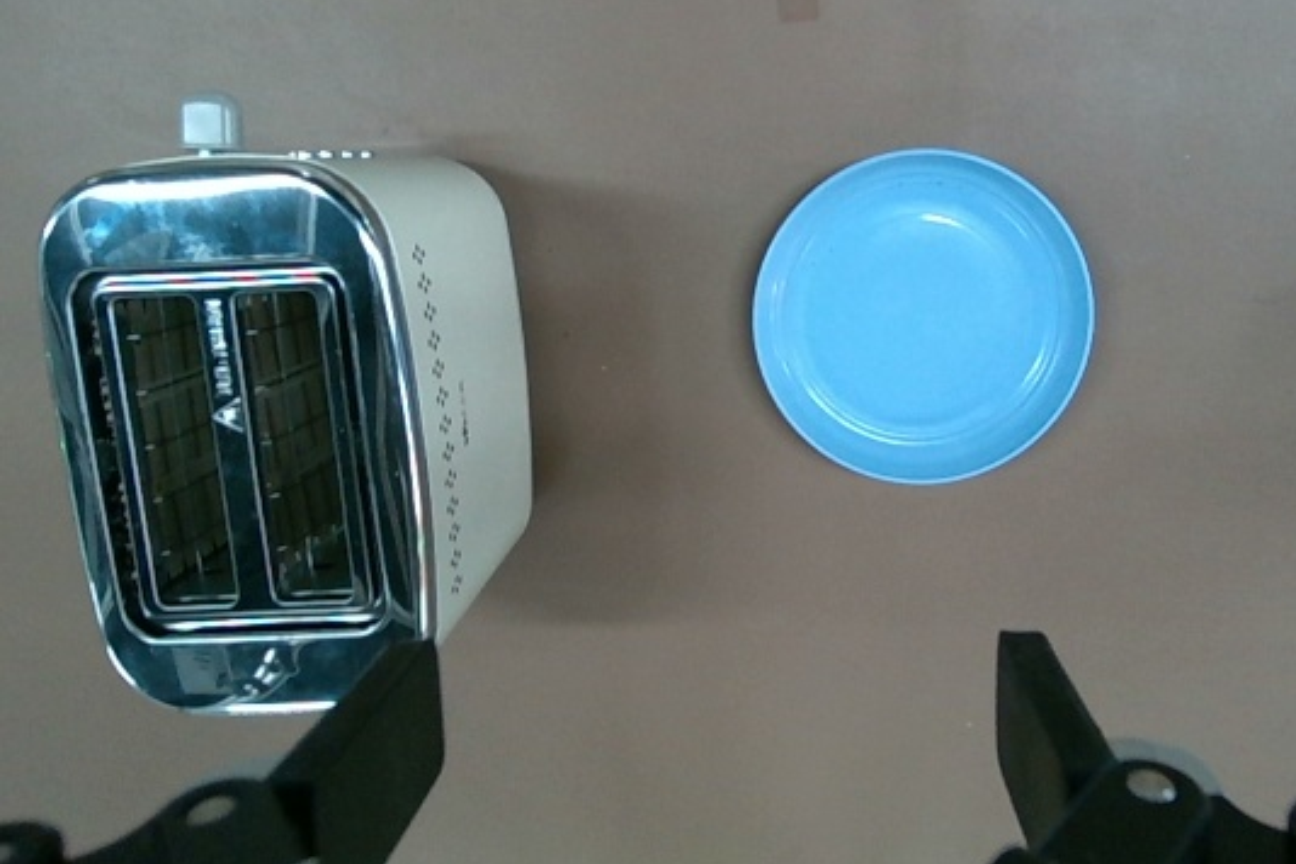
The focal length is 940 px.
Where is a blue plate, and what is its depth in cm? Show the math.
Location: (925, 297)
Endpoints: (753, 317), (1093, 317)
Apparent span = 1093 - 753 = 340 px
Physical span: about 19.8 cm
Depth = focal length * physical span / apparent span = 940 * 19.8 / 340 = 54.7 cm
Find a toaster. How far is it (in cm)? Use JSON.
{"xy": [282, 333], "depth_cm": 40.8}
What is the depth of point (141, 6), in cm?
54.3
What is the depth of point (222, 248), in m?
0.382
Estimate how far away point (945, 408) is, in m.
0.569
